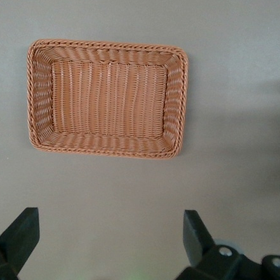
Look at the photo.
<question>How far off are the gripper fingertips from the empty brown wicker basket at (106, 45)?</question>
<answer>The distance from the fingertips to the empty brown wicker basket at (106, 45) is 43.3 cm.</answer>
